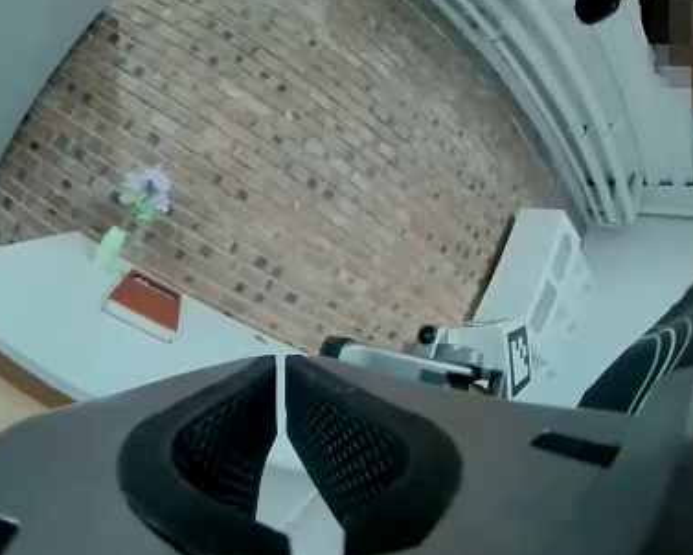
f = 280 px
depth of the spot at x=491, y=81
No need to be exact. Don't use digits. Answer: One hundred forty-one centimetres
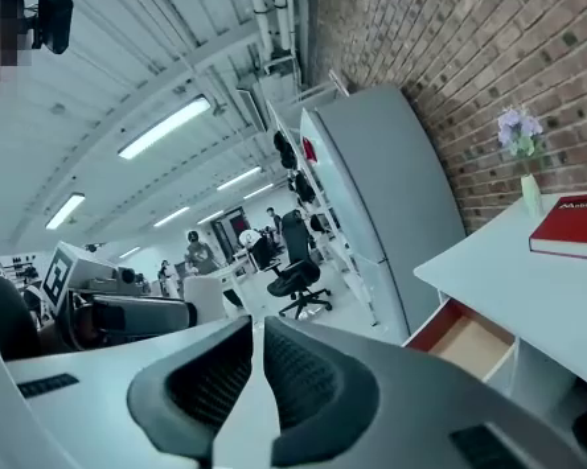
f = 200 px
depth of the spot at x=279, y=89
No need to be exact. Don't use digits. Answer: Two hundred twenty-five centimetres
